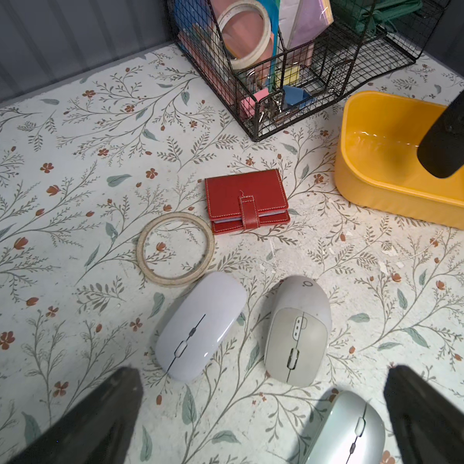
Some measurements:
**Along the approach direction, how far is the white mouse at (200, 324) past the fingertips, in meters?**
About 0.134 meters

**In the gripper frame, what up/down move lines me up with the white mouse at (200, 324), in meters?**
0.112 meters down

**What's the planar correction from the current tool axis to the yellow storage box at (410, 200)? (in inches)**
7.4 inches to the right, 1.1 inches down

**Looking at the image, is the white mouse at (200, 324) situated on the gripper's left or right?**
Left

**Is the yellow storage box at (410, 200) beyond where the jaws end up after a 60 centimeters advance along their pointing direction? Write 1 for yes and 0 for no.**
0

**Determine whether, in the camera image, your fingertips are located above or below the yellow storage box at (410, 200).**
Below

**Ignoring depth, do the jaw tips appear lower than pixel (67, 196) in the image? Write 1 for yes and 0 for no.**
1

